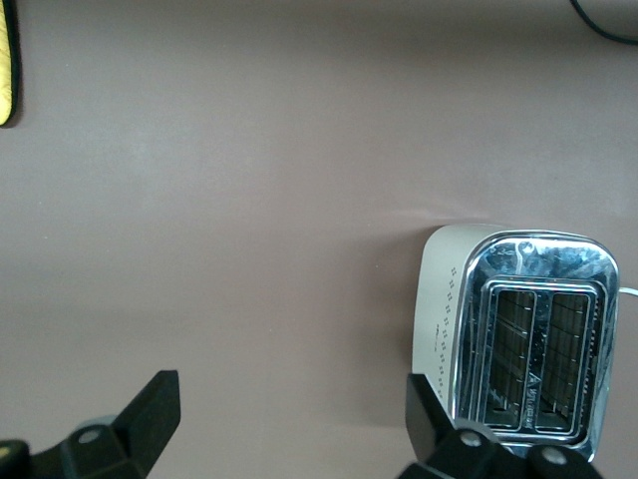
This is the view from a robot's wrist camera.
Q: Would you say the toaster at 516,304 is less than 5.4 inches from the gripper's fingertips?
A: Nope
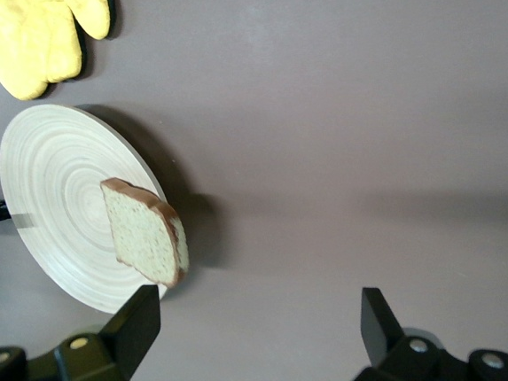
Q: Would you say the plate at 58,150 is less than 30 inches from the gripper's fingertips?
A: Yep
